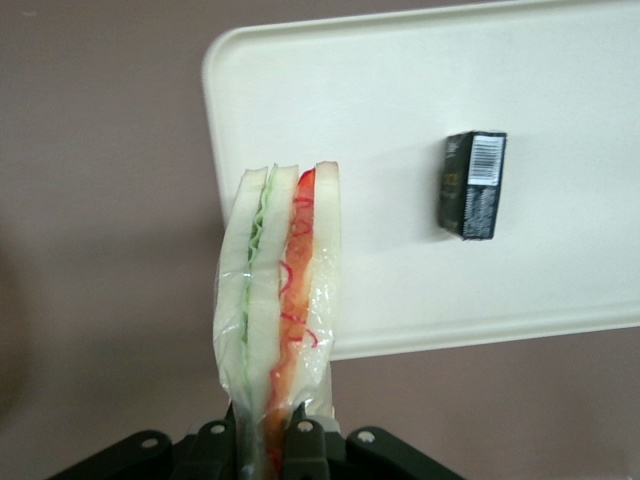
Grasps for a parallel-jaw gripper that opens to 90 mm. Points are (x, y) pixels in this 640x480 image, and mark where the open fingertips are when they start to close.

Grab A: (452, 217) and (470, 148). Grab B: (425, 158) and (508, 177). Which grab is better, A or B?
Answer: B

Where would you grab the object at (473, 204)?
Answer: [[448, 241], [474, 122]]

